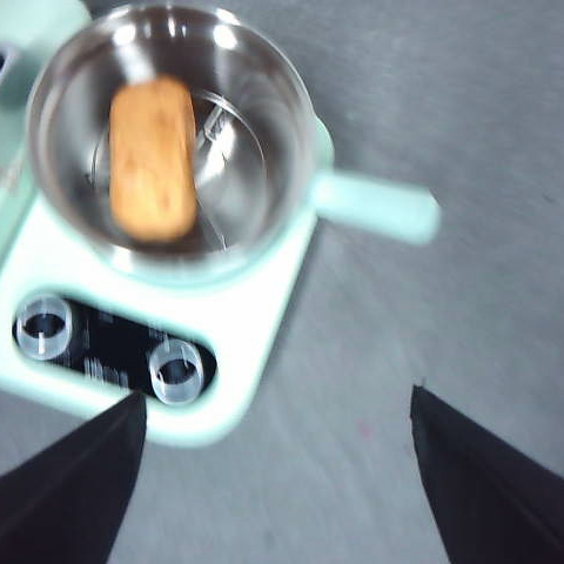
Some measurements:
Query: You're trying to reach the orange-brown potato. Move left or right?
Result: The orange-brown potato? left.
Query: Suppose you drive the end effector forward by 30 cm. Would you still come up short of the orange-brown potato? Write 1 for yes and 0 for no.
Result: 0
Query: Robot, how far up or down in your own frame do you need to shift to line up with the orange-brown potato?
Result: I'd say 4.5 cm up.
